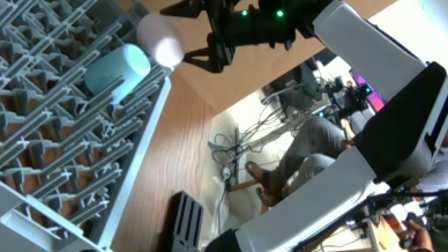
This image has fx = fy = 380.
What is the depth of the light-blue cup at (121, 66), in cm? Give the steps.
True span ≈ 10.2 cm
Opposite edges: (94, 94), (140, 48)
Apparent span = √((140 − 94)² + (94 − 48)²) = 65 px
Distance = focal length × true span ÷ apparent span = 380 × 10.2 ÷ 65 = 59.6 cm
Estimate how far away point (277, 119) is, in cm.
306.9
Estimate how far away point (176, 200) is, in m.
0.674
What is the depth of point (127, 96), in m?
0.660
